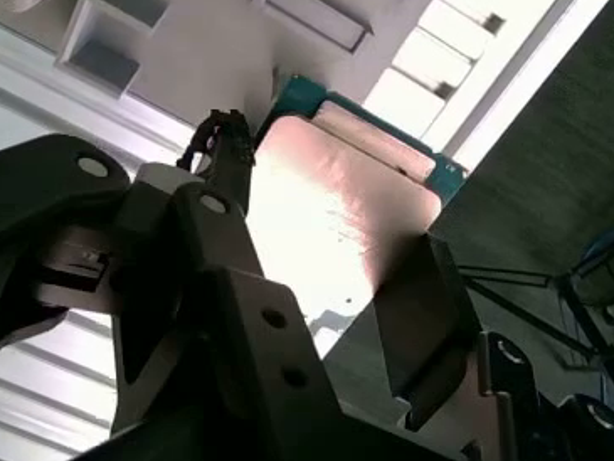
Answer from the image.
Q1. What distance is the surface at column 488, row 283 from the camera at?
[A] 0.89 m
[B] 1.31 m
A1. B

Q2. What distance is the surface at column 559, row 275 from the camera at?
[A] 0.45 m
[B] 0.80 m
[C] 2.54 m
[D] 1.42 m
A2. D

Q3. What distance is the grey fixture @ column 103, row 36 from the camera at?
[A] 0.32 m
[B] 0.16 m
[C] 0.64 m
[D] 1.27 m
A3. A

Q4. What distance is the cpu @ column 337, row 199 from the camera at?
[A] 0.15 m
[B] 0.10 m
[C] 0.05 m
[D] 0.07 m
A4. A

